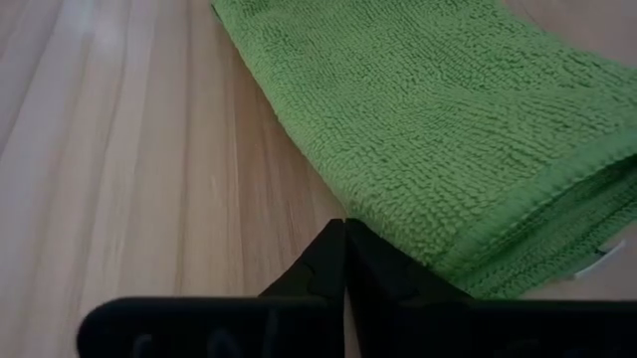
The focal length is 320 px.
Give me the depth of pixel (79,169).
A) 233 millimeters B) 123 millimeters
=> B
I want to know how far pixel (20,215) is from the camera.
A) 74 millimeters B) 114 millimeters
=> B
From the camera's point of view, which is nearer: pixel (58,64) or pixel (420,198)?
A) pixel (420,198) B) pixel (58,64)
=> A
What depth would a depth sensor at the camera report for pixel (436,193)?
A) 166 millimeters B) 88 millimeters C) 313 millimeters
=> B
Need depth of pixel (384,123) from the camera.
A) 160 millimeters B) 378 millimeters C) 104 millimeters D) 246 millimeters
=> C
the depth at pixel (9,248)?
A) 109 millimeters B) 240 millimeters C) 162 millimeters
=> A
